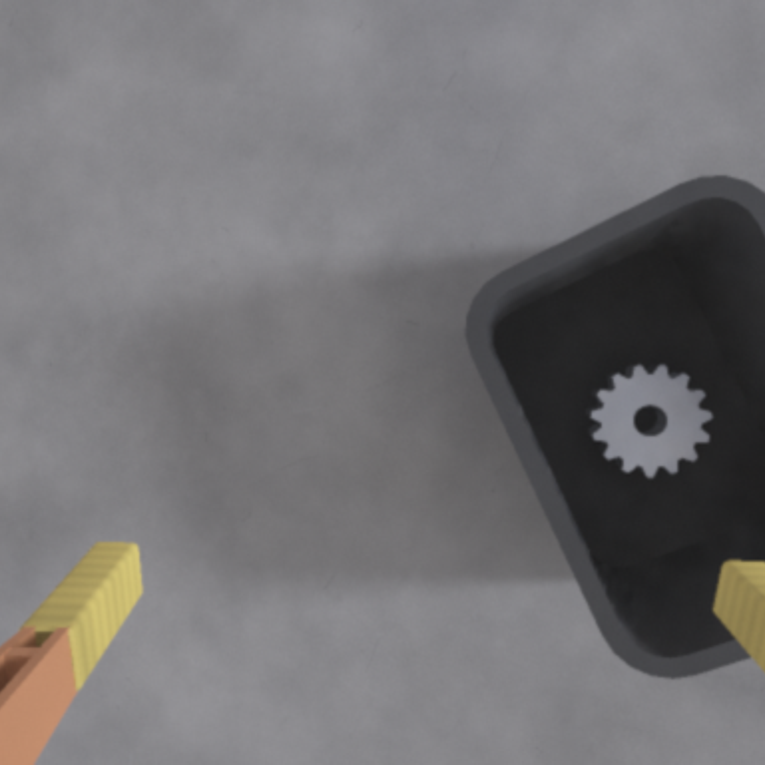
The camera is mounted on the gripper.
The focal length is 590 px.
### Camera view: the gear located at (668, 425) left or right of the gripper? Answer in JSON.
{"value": "right"}

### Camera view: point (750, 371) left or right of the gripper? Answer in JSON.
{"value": "right"}

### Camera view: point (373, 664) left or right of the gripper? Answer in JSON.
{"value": "left"}

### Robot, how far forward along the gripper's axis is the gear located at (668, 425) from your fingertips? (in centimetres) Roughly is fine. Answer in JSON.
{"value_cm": 9}

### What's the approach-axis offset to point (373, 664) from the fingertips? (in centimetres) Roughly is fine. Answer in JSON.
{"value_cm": 10}

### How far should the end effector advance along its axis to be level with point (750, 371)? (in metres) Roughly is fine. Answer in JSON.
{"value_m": 0.08}

